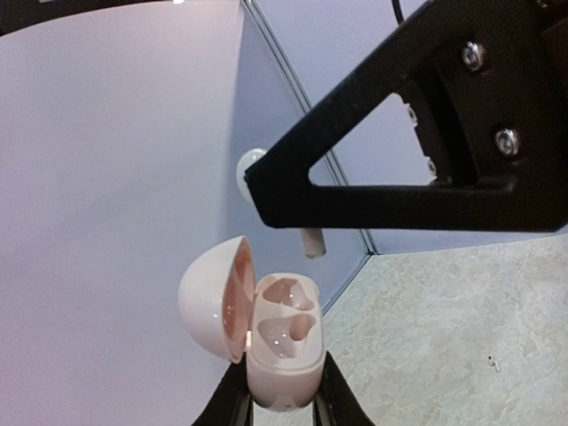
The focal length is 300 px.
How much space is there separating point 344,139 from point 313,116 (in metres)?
0.857

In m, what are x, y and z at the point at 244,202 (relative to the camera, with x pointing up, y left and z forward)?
(0.015, 0.088, 0.714)

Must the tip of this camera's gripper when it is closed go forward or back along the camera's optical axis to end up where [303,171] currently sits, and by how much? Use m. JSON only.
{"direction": "back", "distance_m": 0.023}

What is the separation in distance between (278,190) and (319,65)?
0.852 metres

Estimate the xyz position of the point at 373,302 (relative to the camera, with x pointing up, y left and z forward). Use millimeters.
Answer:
(-233, -229, 709)

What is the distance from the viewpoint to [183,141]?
2.071ft

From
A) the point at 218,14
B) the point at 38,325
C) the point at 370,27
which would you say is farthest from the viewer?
the point at 218,14

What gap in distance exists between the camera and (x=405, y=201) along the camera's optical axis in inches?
2.53

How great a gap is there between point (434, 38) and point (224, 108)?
718 millimetres

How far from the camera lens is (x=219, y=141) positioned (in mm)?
694

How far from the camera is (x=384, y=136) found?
786mm

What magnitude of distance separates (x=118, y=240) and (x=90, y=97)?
11.66 inches

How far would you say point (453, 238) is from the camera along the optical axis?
746 millimetres

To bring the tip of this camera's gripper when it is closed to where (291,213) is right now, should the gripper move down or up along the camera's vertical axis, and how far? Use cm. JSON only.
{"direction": "up", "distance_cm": 5.2}

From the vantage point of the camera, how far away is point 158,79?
0.607m

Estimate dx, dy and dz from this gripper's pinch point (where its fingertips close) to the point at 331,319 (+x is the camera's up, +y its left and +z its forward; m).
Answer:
(-0.228, -0.126, 0.631)

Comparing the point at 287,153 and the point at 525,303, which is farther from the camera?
the point at 525,303

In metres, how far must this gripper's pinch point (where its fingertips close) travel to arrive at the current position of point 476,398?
0.445

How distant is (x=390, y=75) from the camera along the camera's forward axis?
0.059 m

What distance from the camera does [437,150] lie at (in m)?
0.083

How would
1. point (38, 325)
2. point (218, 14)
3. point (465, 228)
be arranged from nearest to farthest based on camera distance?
1. point (465, 228)
2. point (38, 325)
3. point (218, 14)

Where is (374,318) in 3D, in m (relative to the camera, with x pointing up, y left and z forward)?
(-0.254, -0.216, 0.651)

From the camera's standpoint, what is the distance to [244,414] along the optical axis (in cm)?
7.4

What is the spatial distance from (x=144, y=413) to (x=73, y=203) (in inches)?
16.90

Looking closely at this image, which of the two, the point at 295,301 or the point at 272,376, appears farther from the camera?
the point at 295,301

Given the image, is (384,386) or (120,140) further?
(120,140)

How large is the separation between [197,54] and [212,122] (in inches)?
7.60
